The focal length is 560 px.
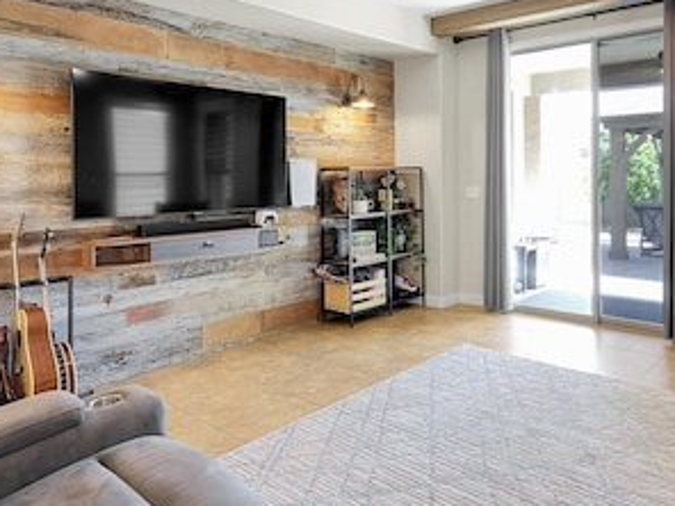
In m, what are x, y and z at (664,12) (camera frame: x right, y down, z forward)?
(2.53, -1.85, 3.85)

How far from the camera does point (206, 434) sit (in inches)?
123

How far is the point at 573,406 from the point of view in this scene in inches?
123

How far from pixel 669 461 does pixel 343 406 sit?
5.44ft

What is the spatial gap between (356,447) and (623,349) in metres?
2.35

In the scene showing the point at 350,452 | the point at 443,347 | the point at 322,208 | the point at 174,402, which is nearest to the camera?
the point at 350,452

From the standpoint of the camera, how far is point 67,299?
3.76 metres

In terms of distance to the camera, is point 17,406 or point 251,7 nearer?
point 17,406

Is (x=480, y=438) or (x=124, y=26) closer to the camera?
(x=480, y=438)

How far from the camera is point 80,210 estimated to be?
3.62 metres

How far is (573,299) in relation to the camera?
5.41 m

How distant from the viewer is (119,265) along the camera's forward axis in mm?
3757

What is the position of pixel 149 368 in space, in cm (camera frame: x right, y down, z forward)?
(-122, 74, 416)

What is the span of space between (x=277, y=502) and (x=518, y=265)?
12.7ft

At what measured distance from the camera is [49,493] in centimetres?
165

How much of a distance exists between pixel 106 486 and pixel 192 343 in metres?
2.76

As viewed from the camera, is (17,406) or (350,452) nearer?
(17,406)

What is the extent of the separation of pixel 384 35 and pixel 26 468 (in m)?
3.99

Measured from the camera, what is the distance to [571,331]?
4567mm

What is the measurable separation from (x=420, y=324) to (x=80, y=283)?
2643mm

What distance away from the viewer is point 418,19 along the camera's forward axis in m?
4.96

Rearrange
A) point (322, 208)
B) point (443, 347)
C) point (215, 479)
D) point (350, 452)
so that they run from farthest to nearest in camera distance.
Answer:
point (322, 208)
point (443, 347)
point (350, 452)
point (215, 479)

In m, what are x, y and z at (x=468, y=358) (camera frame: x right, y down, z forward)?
(0.95, 0.72, 4.00)
